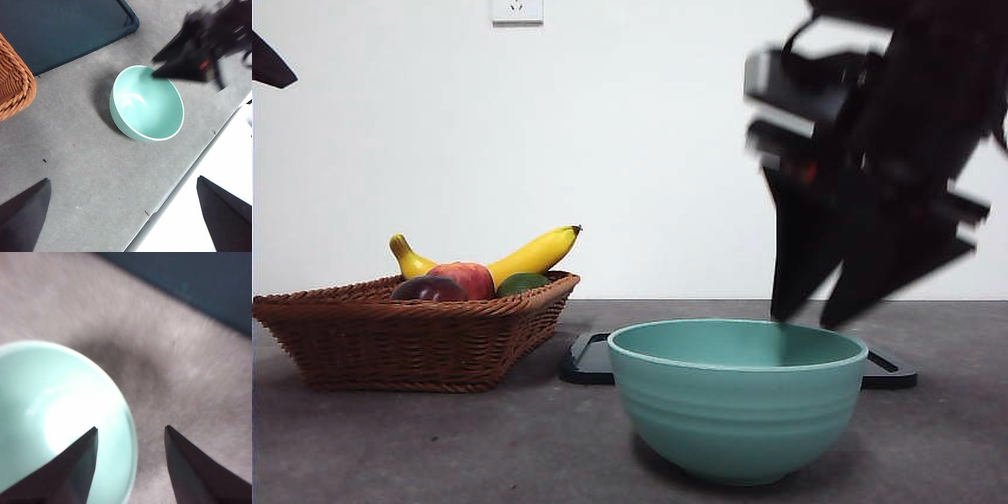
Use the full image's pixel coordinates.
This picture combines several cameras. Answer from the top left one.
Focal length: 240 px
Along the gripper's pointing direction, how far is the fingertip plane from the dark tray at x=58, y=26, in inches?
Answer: roughly 12.2 inches
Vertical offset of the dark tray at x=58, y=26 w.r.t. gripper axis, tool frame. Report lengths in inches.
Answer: 3.4 inches up
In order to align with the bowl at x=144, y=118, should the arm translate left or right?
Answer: right
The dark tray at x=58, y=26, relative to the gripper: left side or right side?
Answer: left
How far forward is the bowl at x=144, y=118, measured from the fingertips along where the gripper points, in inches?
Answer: roughly 10.6 inches
